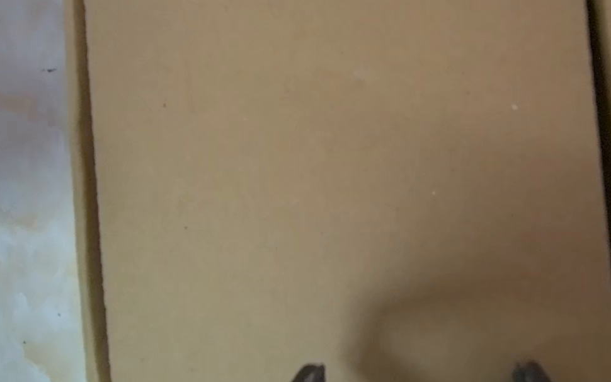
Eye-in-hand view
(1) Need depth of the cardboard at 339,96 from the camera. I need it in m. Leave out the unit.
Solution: 0.11
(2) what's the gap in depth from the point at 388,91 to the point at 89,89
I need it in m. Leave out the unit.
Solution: 0.05
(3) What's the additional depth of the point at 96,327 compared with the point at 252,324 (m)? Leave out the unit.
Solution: 0.03
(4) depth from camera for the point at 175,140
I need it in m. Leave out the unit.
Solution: 0.13
